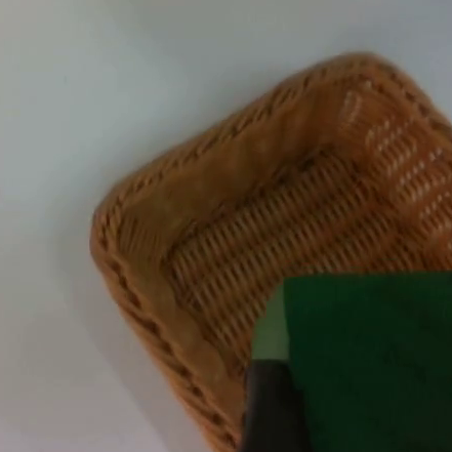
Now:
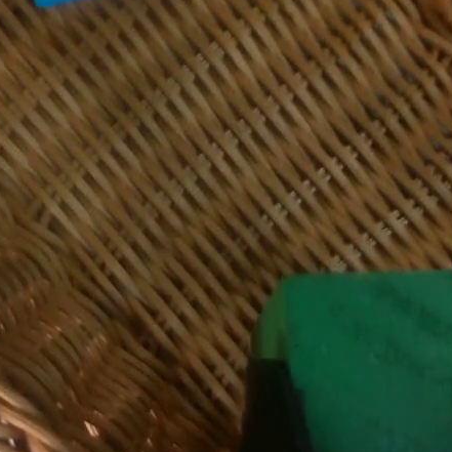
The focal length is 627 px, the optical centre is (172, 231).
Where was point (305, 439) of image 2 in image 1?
on the gripper
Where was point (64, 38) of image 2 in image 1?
[264, 284]
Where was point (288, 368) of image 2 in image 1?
on the gripper
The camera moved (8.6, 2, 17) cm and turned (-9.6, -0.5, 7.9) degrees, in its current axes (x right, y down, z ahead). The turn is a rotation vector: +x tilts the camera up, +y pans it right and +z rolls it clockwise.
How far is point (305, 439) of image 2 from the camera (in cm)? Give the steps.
Same point in image 1: it moves with the camera, so can't triangulate
Estimated depth ≈ 8.4 cm
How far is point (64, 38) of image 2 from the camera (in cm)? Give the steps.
Same point in image 1: (264, 284)
Lens distortion: small
With the camera's turn undone = (264, 284) rotated by (9.6, 0.5, -7.9) degrees = (269, 165)
Parallax in x = 269 − 64 = 205 px
Pixels from centre = 269 − 172 = 97 px
Depth = (focal length × move right − pixels from centre × move ahead) ÷ parallax = (627 × 8.6 − 97 × 17) ÷ 205 = (5392.2 − 1649) ÷ 205 = 3743.2 ÷ 205 = 18.3 cm
